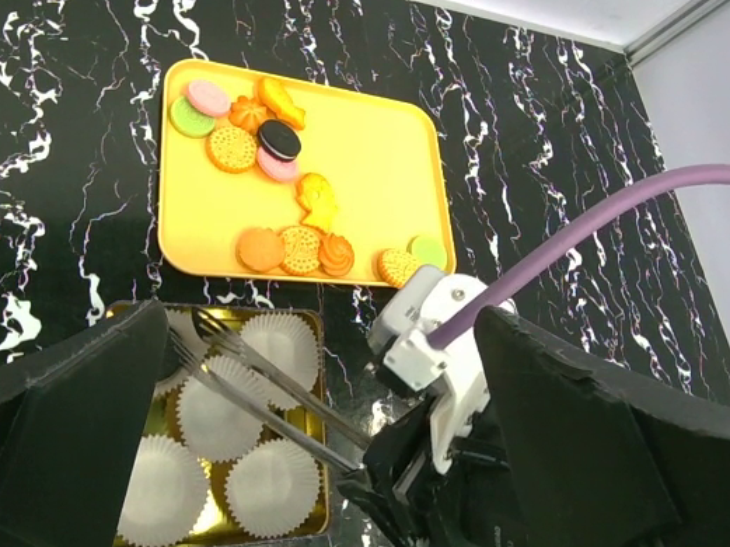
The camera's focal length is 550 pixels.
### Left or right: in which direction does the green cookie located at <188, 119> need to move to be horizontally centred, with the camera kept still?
right

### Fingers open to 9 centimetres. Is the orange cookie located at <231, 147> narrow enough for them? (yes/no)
yes

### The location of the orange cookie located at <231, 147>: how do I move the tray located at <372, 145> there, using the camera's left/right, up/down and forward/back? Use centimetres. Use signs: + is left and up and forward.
13.9, -1.9, -8.8

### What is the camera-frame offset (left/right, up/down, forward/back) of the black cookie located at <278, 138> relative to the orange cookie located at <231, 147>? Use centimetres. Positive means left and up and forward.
-4.2, 1.2, 1.4

